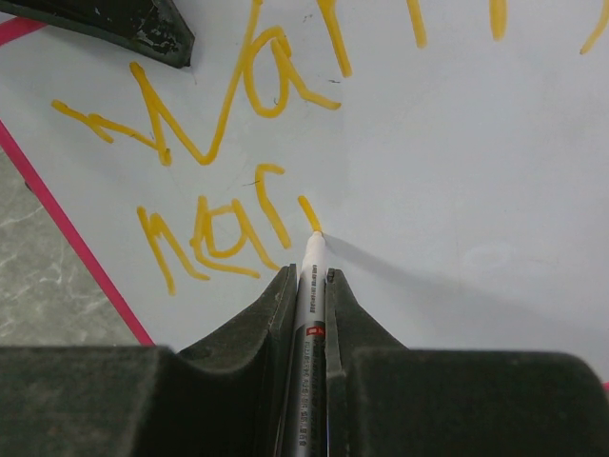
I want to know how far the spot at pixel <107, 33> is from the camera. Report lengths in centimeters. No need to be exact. Roughly 15 centimeters from the viewpoint.
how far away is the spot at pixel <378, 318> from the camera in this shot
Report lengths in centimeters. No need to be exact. I'd say 21 centimeters.
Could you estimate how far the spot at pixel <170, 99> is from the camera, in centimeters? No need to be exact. The camera is 17 centimeters from the spot at pixel <170, 99>.
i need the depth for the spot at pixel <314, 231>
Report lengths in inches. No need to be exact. It's roughly 7 inches from the lens.
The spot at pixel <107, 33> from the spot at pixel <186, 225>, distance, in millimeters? About 80 millimeters, straight-line.
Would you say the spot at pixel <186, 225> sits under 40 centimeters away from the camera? Yep.
